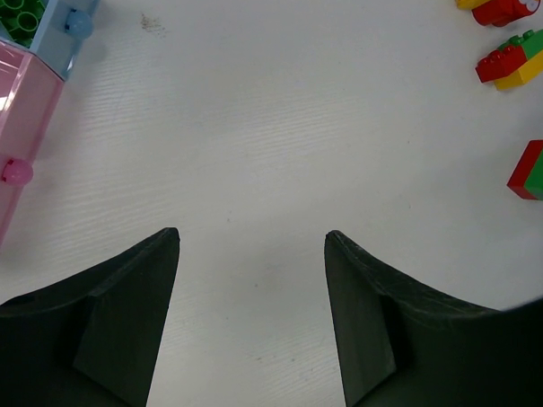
> Reading the camera's view from left to right, is the gripper reached after the green brick @ x=536, y=184?
no
> If a perception system reported the green brick @ x=536, y=184's side relative to the gripper in the camera view with left and right swapped by a bug, which side would it report, left or right?
left
> If the camera pans left, will the red lego @ x=497, y=65 drift toward the middle of the frame?
no
> Scanning the camera image from right to left, does the red lego @ x=497, y=65 show up earlier than the gripper?
yes
